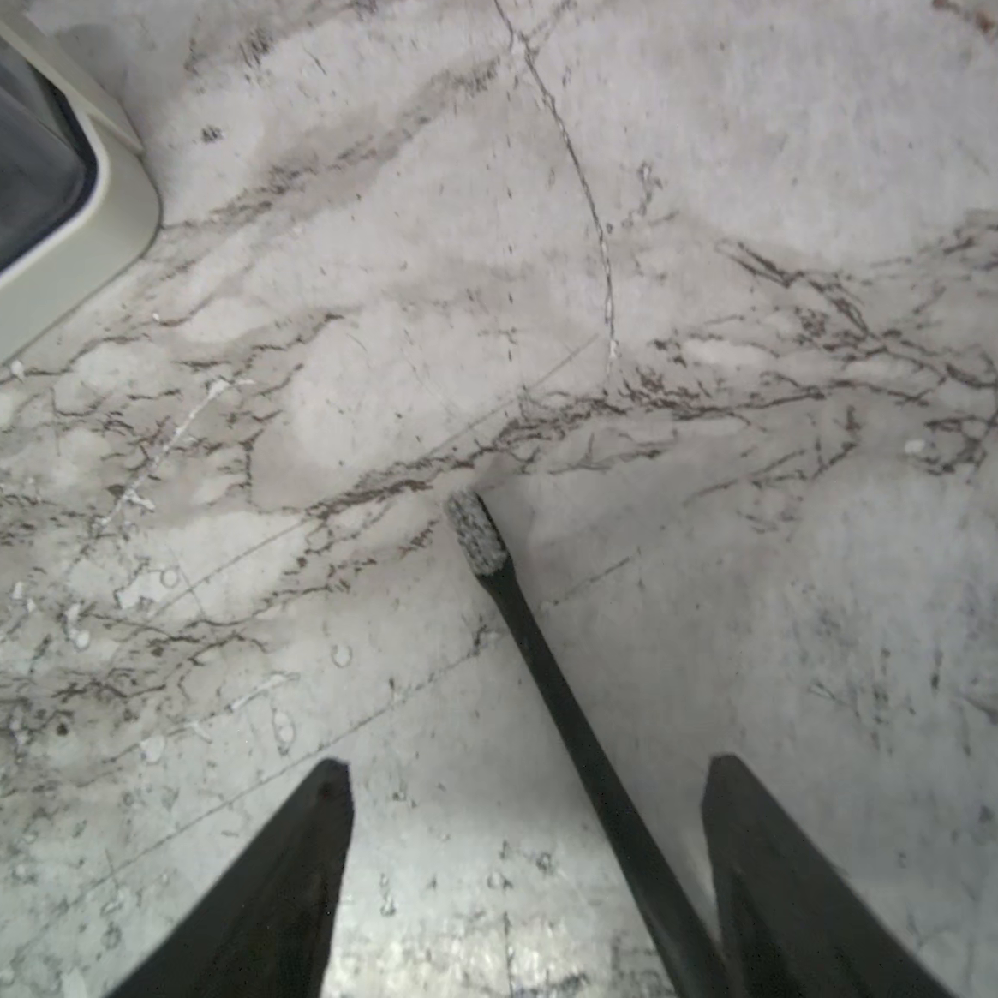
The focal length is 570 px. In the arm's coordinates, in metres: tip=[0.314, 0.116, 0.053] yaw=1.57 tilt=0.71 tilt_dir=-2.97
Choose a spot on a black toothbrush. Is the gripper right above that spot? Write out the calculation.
Black toothbrush: at (556, 684)
Where the gripper would land: (556, 746)
Error right in the image ≈ 0.000 m
Error up in the image ≈ 0.014 m
Image right, in the arm's axes = (cos(yaw), sin(yaw)) = (cos(1.57), sin(1.57)) = (0.001, 1.000)
Image up, in the arm's axes = (-sin(yaw), cos(yaw)) = (-1.000, 0.001)
Move = error right × image right + error up × image up = 0.000 × (0.001, 1.000) + 0.014 × (-1.000, 0.001) = (-0.014, 0.000) m
Target = tip + move = (0.314, 0.116) + (-0.014, 0.000) = (0.300, 0.116) m
Length of the move = √((-0.014)² + 0.000²) = 0.014 m
Lined up (within 0.02 m)? 0.014 < 0.02, so yes
